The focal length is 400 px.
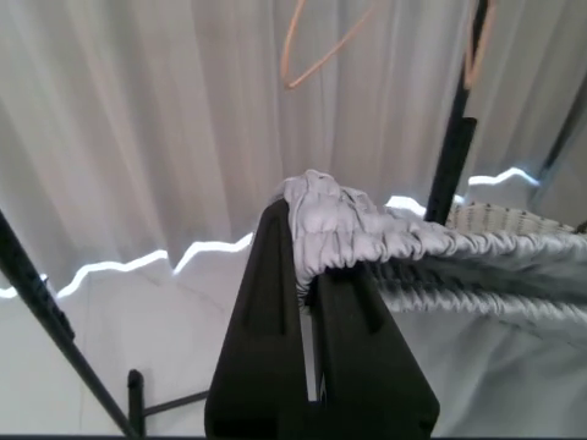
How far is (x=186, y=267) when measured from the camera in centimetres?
143.3

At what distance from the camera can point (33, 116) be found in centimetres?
102.1

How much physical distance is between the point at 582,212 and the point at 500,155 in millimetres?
354

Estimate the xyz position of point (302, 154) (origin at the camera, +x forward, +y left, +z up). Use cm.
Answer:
(137.3, -3.0, 22.5)

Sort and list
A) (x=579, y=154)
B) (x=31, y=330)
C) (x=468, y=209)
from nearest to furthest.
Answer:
(x=468, y=209), (x=31, y=330), (x=579, y=154)

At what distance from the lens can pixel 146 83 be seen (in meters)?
1.08

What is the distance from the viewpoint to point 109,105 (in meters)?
1.07

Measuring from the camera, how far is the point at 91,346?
117.5 centimetres

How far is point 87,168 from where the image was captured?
1.15 m

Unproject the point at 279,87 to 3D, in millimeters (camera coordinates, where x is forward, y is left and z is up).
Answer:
(1201, 44, 402)

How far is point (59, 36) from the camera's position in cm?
93.3

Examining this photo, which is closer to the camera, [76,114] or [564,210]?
[76,114]

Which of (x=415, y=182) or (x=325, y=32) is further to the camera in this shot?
(x=415, y=182)

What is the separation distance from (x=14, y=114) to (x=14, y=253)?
66.0 cm

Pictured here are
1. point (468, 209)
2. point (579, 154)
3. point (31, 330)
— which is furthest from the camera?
point (579, 154)

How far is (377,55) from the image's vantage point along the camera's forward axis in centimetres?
124.7

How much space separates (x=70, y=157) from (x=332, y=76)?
823 millimetres

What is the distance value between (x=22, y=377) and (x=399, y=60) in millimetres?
1498

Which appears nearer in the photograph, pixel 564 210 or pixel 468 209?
pixel 468 209

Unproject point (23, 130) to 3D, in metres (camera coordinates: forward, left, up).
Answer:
(1.034, 0.747, 0.250)

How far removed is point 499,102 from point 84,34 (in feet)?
4.56

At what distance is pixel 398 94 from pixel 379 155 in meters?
0.23

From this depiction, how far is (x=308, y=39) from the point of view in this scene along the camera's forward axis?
3.776 feet
